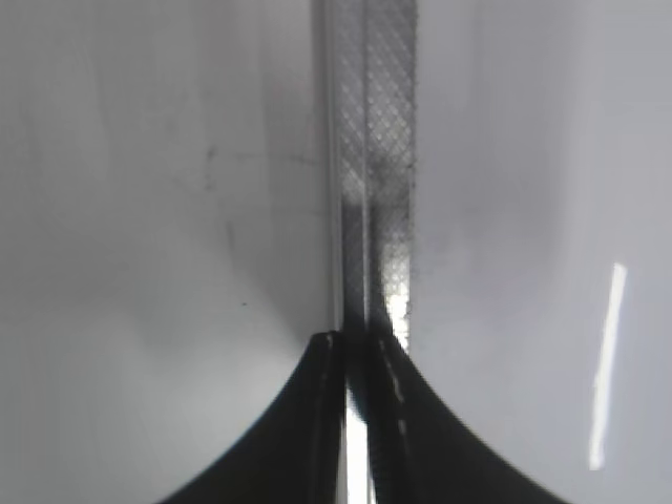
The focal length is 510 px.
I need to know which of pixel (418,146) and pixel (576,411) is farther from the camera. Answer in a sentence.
Between pixel (576,411) and pixel (418,146), the one that lies farther from the camera is pixel (576,411).
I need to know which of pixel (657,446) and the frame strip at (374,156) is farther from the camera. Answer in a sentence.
Between the frame strip at (374,156) and pixel (657,446), the one that lies farther from the camera is pixel (657,446).
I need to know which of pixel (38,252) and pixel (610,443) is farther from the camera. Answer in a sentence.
Between pixel (610,443) and pixel (38,252), the one that lies farther from the camera is pixel (610,443).
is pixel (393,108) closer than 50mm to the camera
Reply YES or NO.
NO
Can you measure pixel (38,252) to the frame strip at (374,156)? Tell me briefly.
Straight-line distance, pixel (38,252) to the frame strip at (374,156): 73mm.
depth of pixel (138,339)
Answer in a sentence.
The picture puts pixel (138,339) at a depth of 116mm.
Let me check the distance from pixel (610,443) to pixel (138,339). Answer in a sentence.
Measured point to point, pixel (610,443) and pixel (138,339) are 123mm apart.
